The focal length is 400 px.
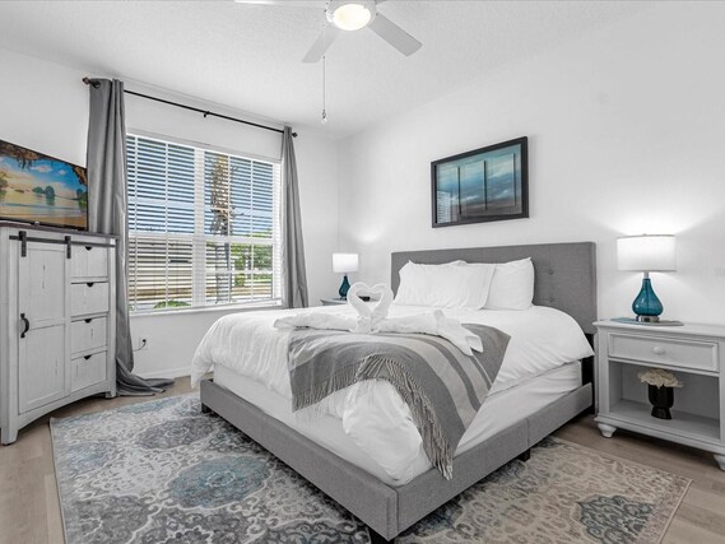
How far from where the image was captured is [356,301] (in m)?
2.08

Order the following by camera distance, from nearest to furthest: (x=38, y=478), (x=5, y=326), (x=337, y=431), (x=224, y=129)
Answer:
1. (x=337, y=431)
2. (x=38, y=478)
3. (x=5, y=326)
4. (x=224, y=129)

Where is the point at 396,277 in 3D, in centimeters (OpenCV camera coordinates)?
(37, 6, 434)

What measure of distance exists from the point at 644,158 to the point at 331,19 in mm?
2237

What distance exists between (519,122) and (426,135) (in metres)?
1.02

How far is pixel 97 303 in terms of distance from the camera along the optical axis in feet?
10.2

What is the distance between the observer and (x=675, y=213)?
8.51ft

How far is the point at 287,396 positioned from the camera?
193 centimetres

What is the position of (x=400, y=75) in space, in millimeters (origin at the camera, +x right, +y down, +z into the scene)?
(339, -1761, 3574)

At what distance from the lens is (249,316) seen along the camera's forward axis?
2.61 m

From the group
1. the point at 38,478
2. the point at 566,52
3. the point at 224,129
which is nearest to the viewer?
the point at 38,478

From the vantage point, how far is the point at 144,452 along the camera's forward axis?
2.23 m

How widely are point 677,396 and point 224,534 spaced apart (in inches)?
109

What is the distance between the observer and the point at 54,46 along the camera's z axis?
9.99 ft

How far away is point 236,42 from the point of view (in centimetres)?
299

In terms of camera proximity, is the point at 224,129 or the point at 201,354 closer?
the point at 201,354

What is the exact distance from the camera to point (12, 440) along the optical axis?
237 centimetres

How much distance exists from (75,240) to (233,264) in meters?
1.64

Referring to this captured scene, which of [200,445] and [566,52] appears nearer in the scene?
[200,445]

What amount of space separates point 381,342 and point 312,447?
0.57 m

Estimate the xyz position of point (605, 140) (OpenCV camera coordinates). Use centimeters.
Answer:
(175, -95, 290)

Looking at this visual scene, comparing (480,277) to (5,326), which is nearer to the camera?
(5,326)

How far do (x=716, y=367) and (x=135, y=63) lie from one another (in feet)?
14.8
